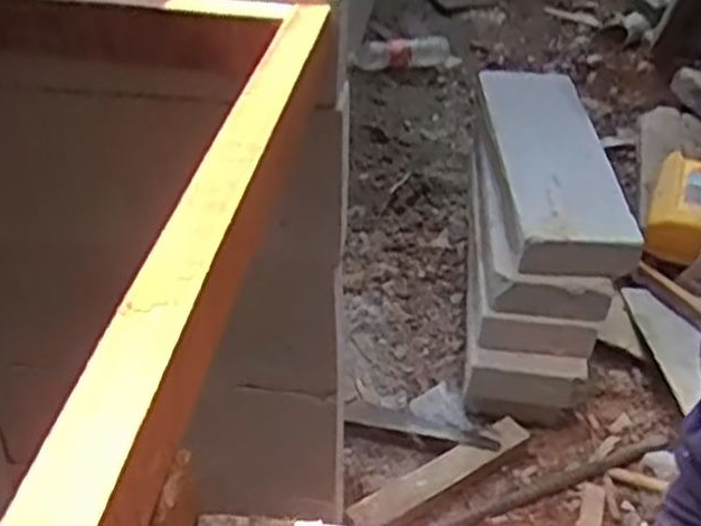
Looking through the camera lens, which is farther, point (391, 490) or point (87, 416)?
point (391, 490)

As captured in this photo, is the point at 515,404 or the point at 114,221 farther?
the point at 515,404

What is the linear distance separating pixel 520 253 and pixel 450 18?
1.485 meters

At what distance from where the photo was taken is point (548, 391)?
1.464 metres

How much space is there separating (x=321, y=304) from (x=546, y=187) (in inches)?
21.70

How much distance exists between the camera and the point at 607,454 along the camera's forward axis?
1.450 metres

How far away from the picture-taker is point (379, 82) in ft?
7.557

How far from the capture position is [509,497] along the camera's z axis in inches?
54.56

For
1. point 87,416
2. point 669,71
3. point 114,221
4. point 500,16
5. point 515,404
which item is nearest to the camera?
point 87,416

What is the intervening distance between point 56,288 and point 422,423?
2.051ft

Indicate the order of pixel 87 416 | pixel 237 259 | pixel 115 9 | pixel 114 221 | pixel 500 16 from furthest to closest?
pixel 500 16, pixel 114 221, pixel 115 9, pixel 237 259, pixel 87 416

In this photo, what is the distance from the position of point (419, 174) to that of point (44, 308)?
3.381 feet

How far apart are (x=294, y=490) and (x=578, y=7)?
77.97 inches

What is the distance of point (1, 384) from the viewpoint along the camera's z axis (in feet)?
3.880

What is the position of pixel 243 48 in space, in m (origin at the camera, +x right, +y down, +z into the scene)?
(-0.112, -0.222, 0.924)

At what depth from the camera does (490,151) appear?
5.297ft

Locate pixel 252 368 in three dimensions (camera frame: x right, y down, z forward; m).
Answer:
(-0.112, 0.120, 1.014)

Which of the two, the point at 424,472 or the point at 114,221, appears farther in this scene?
the point at 424,472

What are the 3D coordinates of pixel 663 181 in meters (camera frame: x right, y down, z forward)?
(0.637, -0.165, 1.814)

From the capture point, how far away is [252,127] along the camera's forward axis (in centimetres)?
60.6

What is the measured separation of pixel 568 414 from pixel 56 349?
0.845 metres

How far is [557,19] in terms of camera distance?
2634 millimetres

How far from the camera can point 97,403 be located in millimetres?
383
